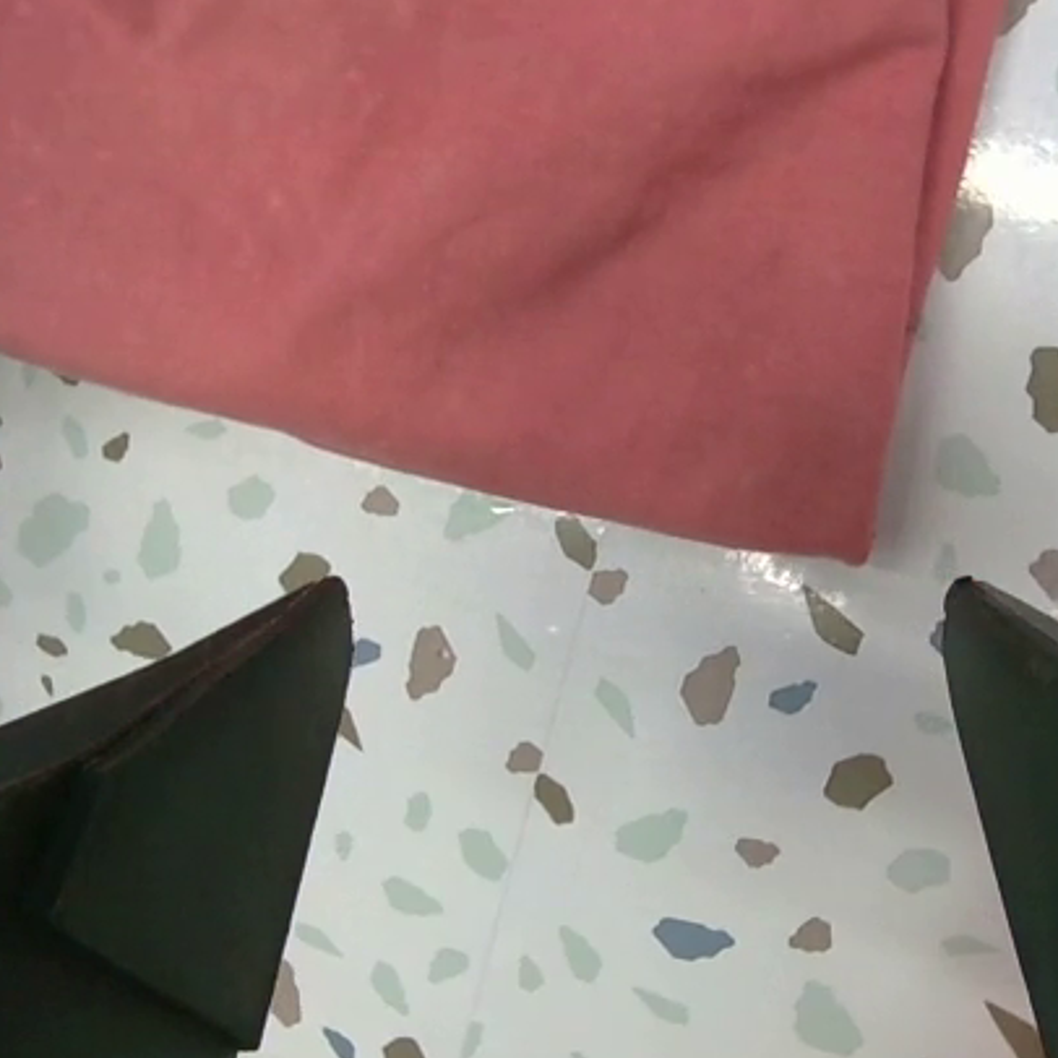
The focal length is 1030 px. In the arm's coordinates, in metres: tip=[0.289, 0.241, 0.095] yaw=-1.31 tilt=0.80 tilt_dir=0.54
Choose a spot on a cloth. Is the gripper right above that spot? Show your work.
Cloth: at (519, 170)
Where the gripper would land: (736, 534)
Offset right in the image ≈ -0.044 m
Offset up in the image ≈ 0.074 m
Image right, in the arm's axes = (cos(yaw), sin(yaw)) = (cos(-1.31), sin(-1.31)) = (0.258, -0.966)
Image up, in the arm's axes = (-sin(yaw), cos(yaw)) = (0.966, 0.258)
Move = offset right · image right + offset up · image up = -0.044 · (0.258, -0.966) + 0.074 · (0.966, 0.258) = (0.060, 0.062) m
Target = tip + move = (0.289, 0.241) + (0.060, 0.062) = (0.349, 0.303) m
Length of the move = √(0.060² + 0.062²) = 0.086 m
Lined up (within 0.02 m)? 0.086 ≥ 0.02, so no
